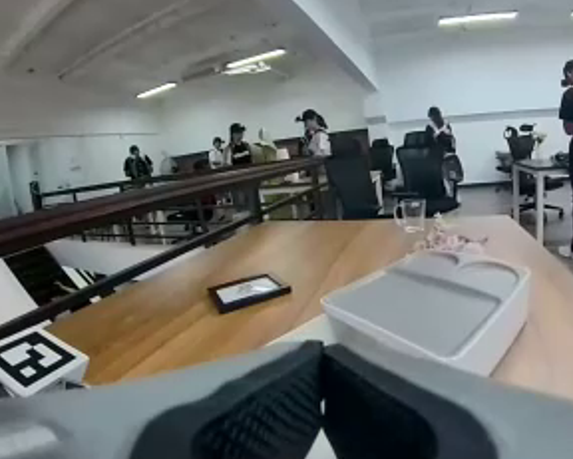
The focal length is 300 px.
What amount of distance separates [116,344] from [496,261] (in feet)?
2.15

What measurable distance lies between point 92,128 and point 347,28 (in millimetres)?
5469

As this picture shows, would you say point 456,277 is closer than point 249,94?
Yes

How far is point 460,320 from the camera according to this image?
0.31 meters

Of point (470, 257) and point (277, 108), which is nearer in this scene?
point (470, 257)

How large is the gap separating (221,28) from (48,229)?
513.5 cm

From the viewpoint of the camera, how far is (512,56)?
158.21 inches

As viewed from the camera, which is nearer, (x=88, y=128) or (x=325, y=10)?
(x=325, y=10)

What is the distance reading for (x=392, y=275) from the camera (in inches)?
18.14

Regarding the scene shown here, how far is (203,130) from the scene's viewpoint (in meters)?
6.00

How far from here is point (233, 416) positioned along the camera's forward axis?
0.07 metres

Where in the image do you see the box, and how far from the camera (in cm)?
(434, 305), 35.2 cm

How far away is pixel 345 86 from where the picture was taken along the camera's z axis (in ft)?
17.02

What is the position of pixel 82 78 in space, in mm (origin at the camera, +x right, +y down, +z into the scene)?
(-4452, -3095, 5376)

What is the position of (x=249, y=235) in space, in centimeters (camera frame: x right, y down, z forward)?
(-14.3, 2.4, 117.3)

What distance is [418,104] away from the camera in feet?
16.30

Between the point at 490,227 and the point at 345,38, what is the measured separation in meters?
3.32

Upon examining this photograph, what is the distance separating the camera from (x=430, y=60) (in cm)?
469.1
